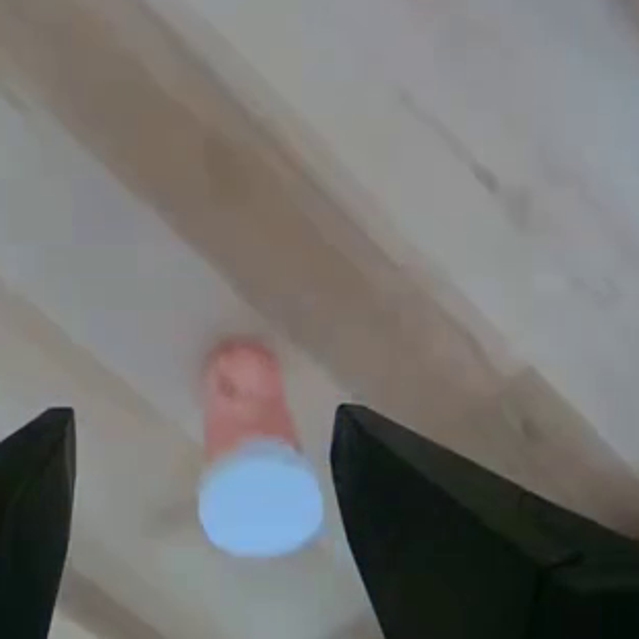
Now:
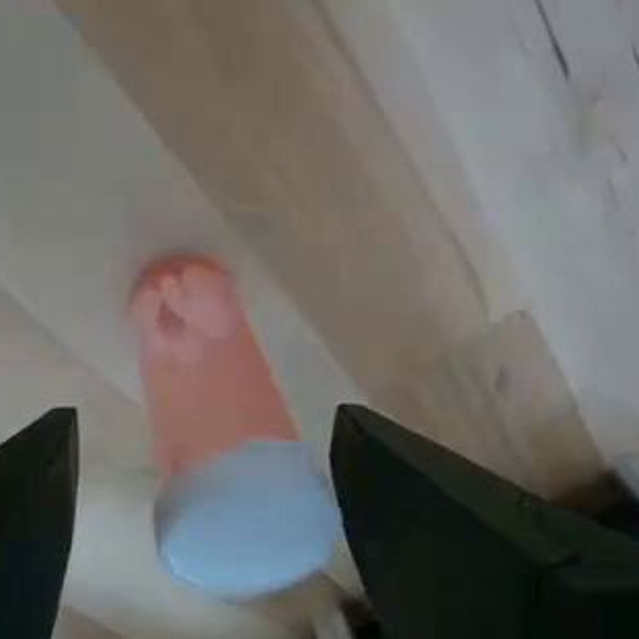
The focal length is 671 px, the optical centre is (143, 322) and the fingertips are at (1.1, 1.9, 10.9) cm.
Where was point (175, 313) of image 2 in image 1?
[229, 381]
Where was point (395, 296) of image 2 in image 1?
[408, 362]
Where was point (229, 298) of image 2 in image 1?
[270, 369]
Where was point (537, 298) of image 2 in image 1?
[537, 358]
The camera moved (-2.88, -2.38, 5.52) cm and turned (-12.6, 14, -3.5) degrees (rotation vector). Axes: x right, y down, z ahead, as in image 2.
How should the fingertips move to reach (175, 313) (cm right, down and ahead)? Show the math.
Same point in image 1: (229, 381)
Lens distortion: small
Corrected for the turn = (229, 381) rotated by (12.6, -14, 3.5) degrees = (64, 232)
Shift in x = 64 - 175 = -111 px
Pixels from centre = 64 - 143 = -79 px
Depth = (focal length * move right - pixels from centre * move ahead) / shift = (671 * (-2.88) - (-79) * 5.52) / (-111) = (-1932.48 - (-436.08)) / (-111) = -1496.4 / (-111) = 13.5 cm
Right of the camera = (x - centre x) * depth / focal length = (175 - 143) * 13.5 / 671 = 0.6 cm
Down from the camera = (y - centre y) * depth / focal length = (313 - 322) * 13.5 / 671 = -0.2 cm
Offset = (right, down, depth) - fingertips = (0.6, -0.2, 13.5) - (1.1, 1.9, 10.9) = (-0.5, -2.1, 2.6) cm
Would closing now pinch that exact spot? no
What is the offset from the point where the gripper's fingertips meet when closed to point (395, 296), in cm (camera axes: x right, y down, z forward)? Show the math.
Same point in image 1: (408, 362)
Lens distortion: small
Corrected for the turn = (408, 362) rotated by (12.6, -14, 3.5) degrees = (235, 225)
Shift in x = 235 - 395 = -160 px
Pixels from centre = 235 - 143 = 92 px
Depth = (focal length * move right - pixels from centre * move ahead) / shift = (671 * (-2.88) - 92 * 5.52) / (-160) = (-1932.48 - 507.84) / (-160) = -2440.32 / (-160) = 15.3 cm
Right of the camera = (x - centre x) * depth / focal length = (395 - 143) * 15.3 / 671 = 5.7 cm
Down from the camera = (y - centre y) * depth / focal length = (296 - 322) * 15.3 / 671 = -0.6 cm
Offset = (right, down, depth) - fingertips = (5.7, -0.6, 15.3) - (1.1, 1.9, 10.9) = (4.6, -2.5, 4.4) cm
Would closing now pinch that exact spot? no
